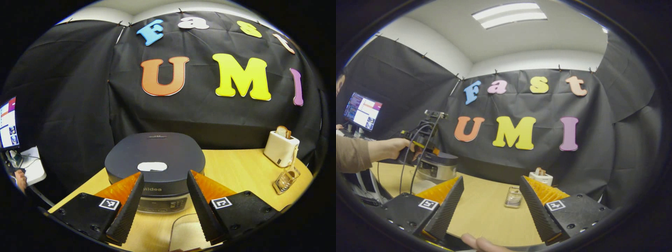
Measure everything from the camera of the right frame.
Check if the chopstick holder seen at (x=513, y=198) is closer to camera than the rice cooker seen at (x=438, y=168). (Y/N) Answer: Y
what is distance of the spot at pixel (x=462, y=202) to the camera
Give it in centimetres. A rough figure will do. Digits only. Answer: 37
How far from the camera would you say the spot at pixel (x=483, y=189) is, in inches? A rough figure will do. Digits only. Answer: 25
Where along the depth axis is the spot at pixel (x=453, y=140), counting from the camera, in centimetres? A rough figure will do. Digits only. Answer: 117
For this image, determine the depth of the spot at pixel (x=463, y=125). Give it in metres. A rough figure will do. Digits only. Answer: 1.24
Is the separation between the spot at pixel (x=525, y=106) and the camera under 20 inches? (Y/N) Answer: N
